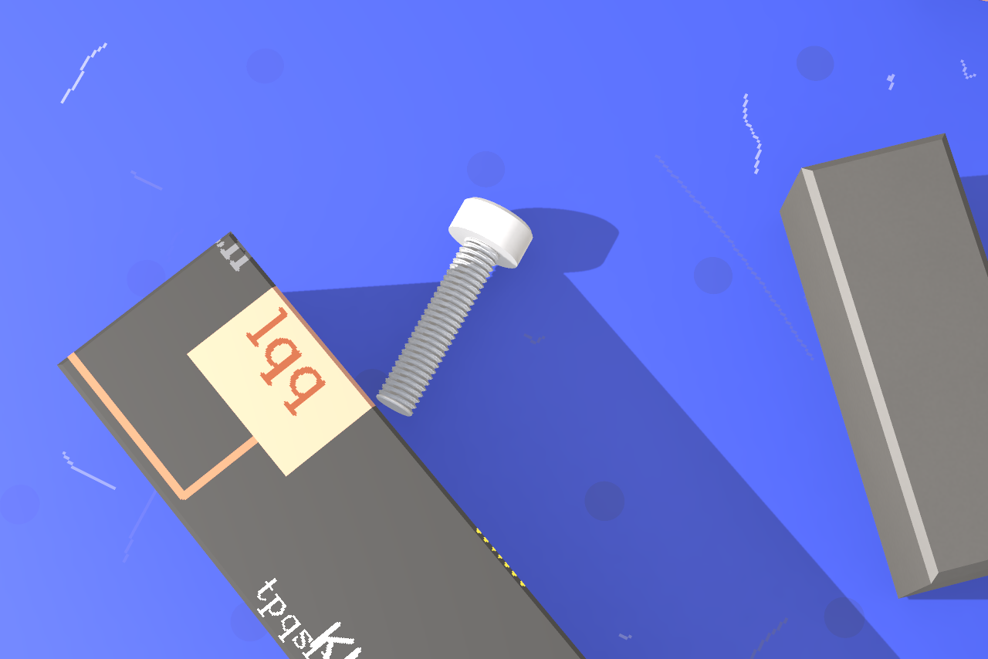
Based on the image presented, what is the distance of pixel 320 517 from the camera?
0.304 meters

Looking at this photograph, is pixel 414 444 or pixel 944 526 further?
pixel 414 444

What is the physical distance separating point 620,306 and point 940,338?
64 millimetres

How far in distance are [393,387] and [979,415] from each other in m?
0.107

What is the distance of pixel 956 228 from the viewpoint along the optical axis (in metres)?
0.331

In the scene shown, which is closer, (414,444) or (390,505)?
(390,505)

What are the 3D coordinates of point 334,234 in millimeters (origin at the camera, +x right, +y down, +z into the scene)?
(-32, -19, 361)

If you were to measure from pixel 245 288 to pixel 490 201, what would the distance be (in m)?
0.057

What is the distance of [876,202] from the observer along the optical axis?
33.2 centimetres

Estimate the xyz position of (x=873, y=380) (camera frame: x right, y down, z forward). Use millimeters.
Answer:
(68, 9, 325)

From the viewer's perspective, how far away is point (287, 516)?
0.304 m

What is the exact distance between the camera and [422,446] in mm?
350

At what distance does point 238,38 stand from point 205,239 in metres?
0.043

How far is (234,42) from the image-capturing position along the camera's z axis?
37.1cm

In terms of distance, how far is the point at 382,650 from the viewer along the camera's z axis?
29.9 cm

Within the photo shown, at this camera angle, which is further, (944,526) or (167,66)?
(167,66)

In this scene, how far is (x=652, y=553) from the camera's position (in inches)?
13.60
